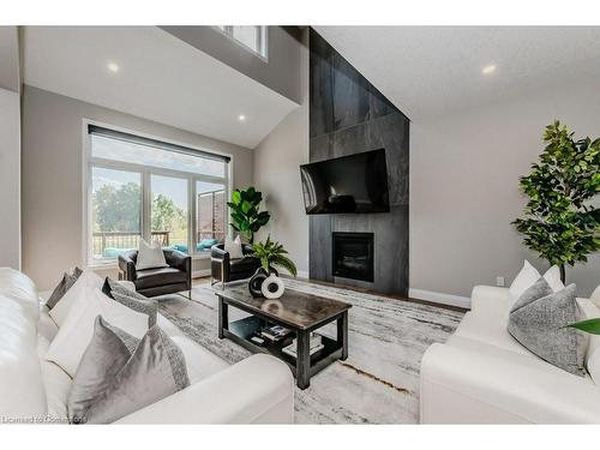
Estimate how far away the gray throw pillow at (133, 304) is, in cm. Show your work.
Edge pixels: (104, 279), (156, 318)
Actual span ≈ 32.0 cm
Span in pixels = √((156 - 104)² + (318 - 279)²) = 65 px
Focal length ≈ 260 px
Distance = focal length · actual span / span in pixels = 260 · 32.0 / 65 = 128.0 cm
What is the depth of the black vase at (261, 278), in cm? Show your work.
Edge pixels: (248, 285), (276, 285)
Actual span ≈ 24.2 cm
Span in pixels = 276 - 248 = 28 px
Distance = focal length · actual span / span in pixels = 260 · 24.2 / 28 = 224.7 cm
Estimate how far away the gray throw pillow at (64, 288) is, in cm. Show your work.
Edge pixels: (78, 266), (47, 308)
Actual span ≈ 30.2 cm
Span in pixels = √((78 - 47)² + (308 - 266)²) = 52 px
Distance = focal length · actual span / span in pixels = 260 · 30.2 / 52 = 151.0 cm
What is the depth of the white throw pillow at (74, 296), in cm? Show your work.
Edge pixels: (50, 318), (97, 274)
Actual span ≈ 32.3 cm
Span in pixels = √((97 - 50)² + (318 - 274)²) = 64 px
Distance = focal length · actual span / span in pixels = 260 · 32.3 / 64 = 131.2 cm
